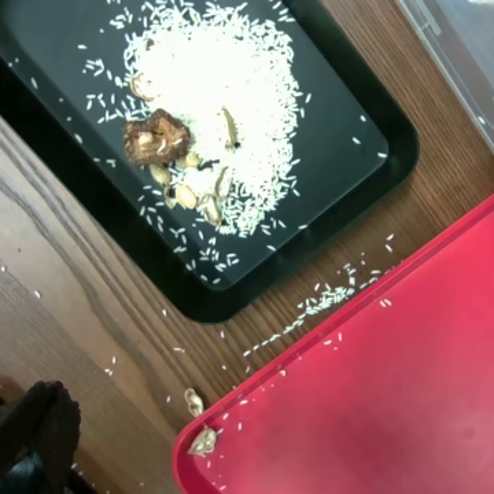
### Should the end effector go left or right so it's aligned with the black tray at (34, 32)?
left

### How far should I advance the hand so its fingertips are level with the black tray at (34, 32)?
25.4 centimetres

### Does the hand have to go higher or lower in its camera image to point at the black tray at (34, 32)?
up

